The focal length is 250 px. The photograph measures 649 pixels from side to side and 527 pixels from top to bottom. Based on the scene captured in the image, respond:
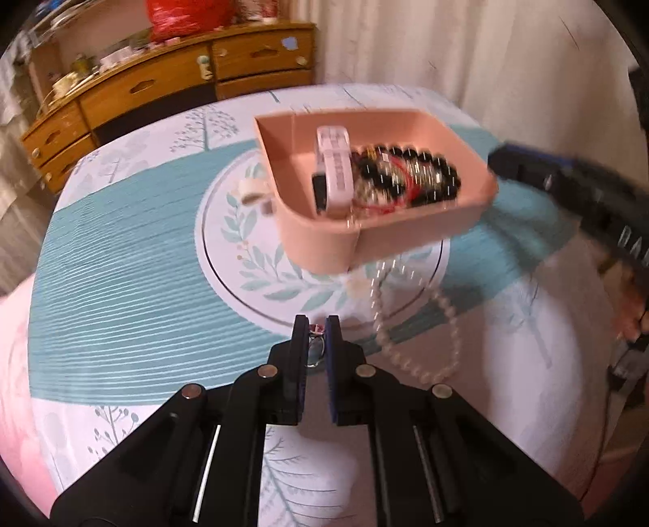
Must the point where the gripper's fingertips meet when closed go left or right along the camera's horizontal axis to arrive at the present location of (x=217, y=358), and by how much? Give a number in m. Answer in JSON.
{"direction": "left", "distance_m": 0.062}

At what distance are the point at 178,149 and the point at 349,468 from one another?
34.4 centimetres

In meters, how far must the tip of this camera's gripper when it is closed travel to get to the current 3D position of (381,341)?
0.05

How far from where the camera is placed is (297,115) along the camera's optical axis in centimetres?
20.0

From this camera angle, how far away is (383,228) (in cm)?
14.0

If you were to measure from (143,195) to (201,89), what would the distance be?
2.517ft

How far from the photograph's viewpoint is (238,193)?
0.21 m

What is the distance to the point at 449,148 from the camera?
21.7 cm

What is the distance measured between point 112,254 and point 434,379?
0.902 ft

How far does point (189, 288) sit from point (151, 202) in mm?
114

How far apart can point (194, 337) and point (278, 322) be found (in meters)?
0.06

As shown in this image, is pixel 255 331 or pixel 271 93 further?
pixel 271 93

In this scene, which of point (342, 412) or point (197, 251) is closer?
point (342, 412)

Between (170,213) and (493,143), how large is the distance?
0.47 meters

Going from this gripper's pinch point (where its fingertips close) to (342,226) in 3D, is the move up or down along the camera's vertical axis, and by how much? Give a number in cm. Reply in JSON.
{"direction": "up", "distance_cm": 5.0}

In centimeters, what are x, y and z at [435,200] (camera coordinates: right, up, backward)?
(9.8, 4.7, -19.0)

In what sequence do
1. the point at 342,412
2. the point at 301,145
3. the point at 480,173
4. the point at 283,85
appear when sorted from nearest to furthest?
1. the point at 342,412
2. the point at 480,173
3. the point at 301,145
4. the point at 283,85

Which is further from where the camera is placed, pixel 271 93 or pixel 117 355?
pixel 271 93

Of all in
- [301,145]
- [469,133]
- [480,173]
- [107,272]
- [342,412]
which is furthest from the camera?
[469,133]

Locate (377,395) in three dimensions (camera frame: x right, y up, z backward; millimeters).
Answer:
(17, -41, -64)

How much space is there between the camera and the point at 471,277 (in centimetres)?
17.6

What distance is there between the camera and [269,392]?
7.0 centimetres

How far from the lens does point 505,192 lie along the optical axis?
0.24m

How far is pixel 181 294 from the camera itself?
0.16 metres

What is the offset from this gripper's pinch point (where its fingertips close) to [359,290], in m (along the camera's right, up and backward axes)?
(0.028, 0.011, -0.036)

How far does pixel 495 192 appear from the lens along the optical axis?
163 mm

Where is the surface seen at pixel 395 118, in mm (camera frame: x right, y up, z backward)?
(82, 148, -230)
